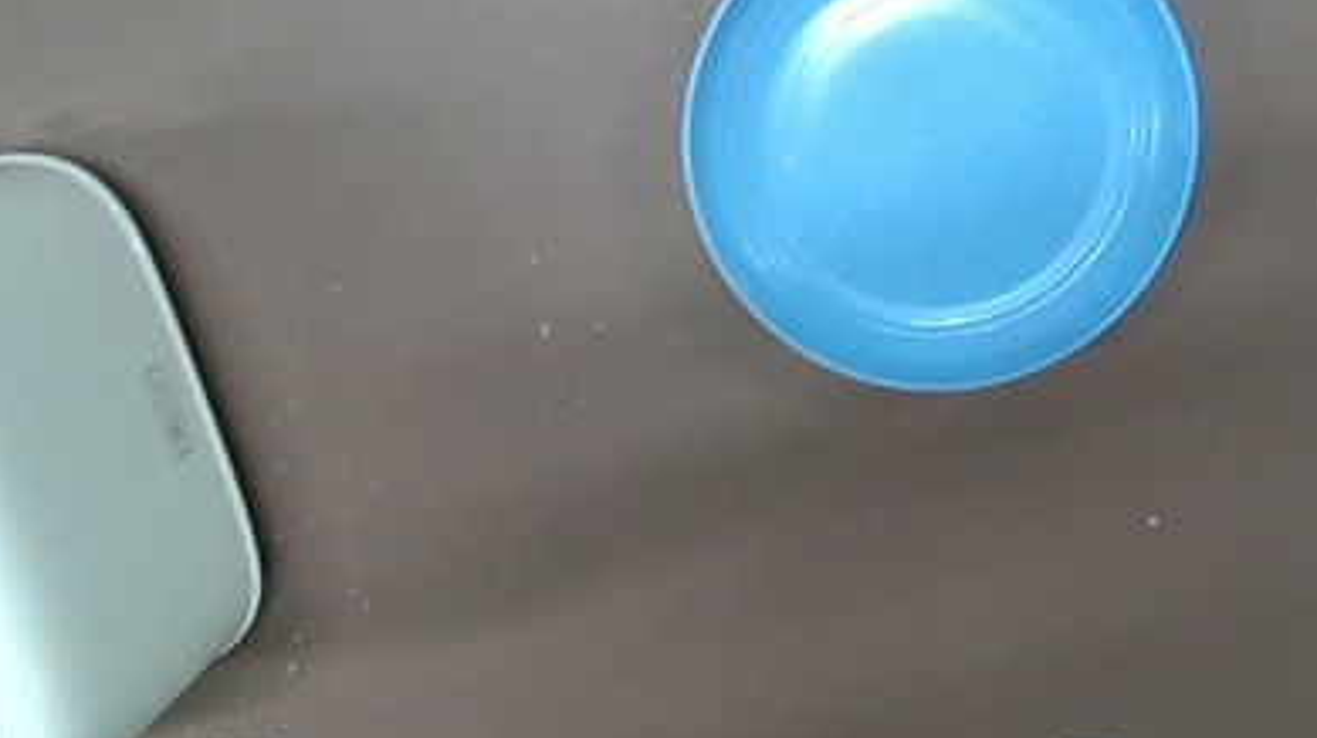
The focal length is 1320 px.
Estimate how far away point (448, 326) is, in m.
0.558
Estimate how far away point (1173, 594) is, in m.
0.565
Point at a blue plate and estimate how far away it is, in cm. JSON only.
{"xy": [939, 126], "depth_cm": 52.5}
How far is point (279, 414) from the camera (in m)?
0.569
